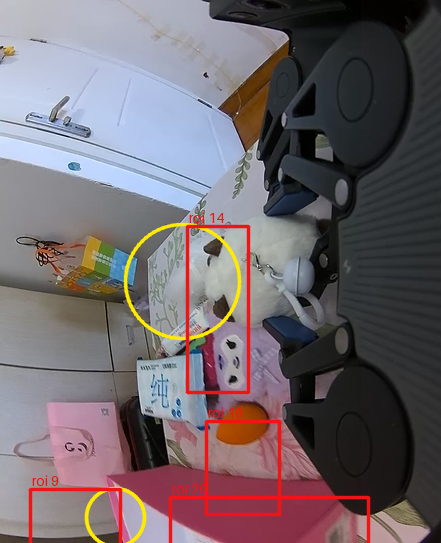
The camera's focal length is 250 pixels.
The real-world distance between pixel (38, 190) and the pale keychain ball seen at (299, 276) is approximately 27.6 in.
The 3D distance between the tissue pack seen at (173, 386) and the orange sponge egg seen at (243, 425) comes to 3.5 in.
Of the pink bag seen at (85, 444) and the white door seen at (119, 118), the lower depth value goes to the pink bag.
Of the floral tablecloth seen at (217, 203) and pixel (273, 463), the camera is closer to pixel (273, 463).
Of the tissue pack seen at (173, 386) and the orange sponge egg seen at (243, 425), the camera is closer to the orange sponge egg.
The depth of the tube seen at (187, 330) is 10.3 in.
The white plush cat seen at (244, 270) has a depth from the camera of 5.6 in.
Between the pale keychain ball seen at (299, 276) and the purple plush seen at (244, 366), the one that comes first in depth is the pale keychain ball.
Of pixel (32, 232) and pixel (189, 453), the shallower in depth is pixel (189, 453).
